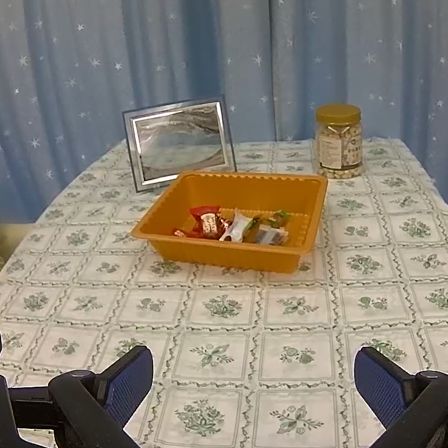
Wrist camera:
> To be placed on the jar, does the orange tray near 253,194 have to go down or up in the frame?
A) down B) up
B)
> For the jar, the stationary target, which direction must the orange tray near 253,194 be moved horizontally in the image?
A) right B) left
A)
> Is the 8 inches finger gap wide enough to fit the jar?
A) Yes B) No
A)
